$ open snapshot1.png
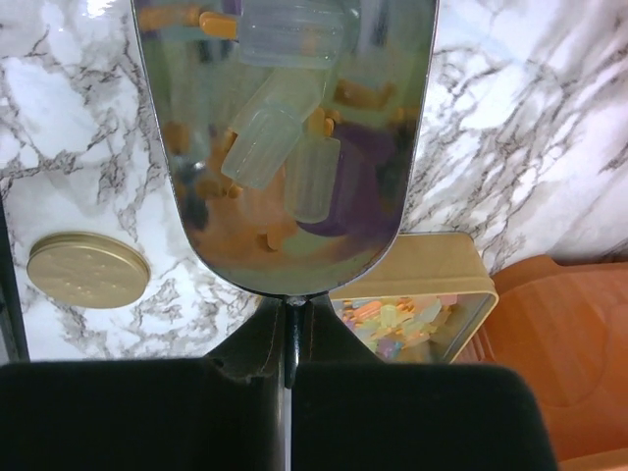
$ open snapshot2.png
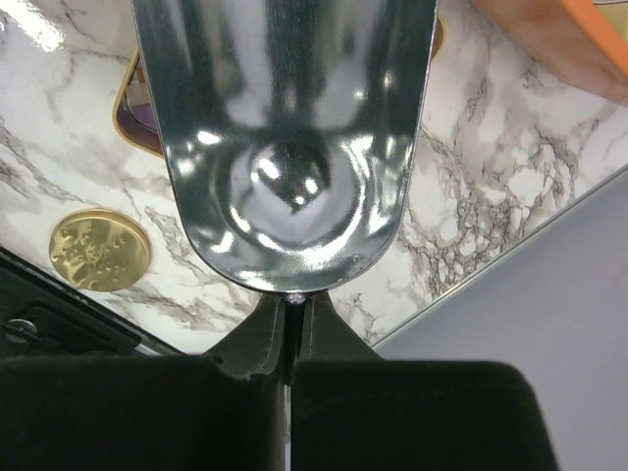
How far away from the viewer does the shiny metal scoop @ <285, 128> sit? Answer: 9.5cm from the camera.
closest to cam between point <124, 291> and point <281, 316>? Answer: Point <281, 316> is closest.
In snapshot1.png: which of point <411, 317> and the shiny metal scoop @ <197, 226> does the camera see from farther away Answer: Looks like point <411, 317>.
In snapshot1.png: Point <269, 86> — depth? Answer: The depth is 9.2cm.
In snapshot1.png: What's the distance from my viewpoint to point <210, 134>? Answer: That's 9.5cm.
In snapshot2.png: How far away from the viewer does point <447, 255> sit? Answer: It's 47.2cm away.
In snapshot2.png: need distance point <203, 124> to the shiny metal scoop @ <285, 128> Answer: The distance is about 1.9cm.
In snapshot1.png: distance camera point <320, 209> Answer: About 10.6cm from the camera.
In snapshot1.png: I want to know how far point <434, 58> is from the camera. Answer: 20.2cm or so.
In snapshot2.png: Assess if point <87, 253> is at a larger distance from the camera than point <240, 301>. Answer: No
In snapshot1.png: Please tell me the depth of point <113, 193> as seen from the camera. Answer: 24.9cm.
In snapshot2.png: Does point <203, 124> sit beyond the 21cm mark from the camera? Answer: No
